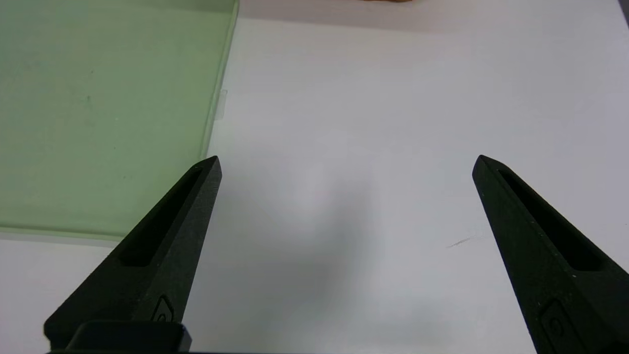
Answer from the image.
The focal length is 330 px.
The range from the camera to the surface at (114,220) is 23.9cm.
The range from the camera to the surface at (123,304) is 6.3cm.
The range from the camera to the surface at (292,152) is 26.8cm.
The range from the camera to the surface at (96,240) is 23.3cm.
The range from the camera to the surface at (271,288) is 22.6cm.
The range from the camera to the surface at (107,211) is 24.1cm.
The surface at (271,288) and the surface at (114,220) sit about 12.5cm from each other.
